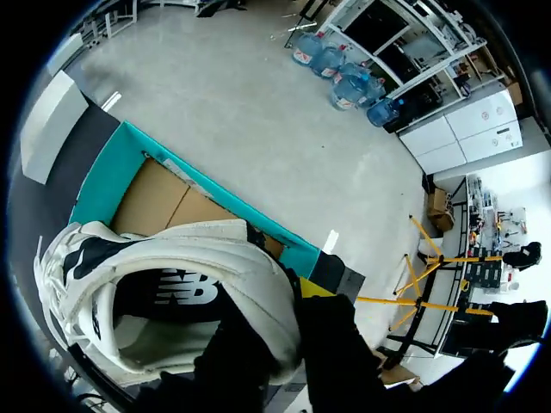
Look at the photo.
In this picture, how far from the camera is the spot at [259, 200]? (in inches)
47.0 inches
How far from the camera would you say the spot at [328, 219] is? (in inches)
54.4 inches
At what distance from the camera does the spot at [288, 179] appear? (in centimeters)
129.4 centimeters
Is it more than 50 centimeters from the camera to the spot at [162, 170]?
No
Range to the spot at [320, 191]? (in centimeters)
138.5 centimeters
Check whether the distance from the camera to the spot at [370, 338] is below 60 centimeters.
No
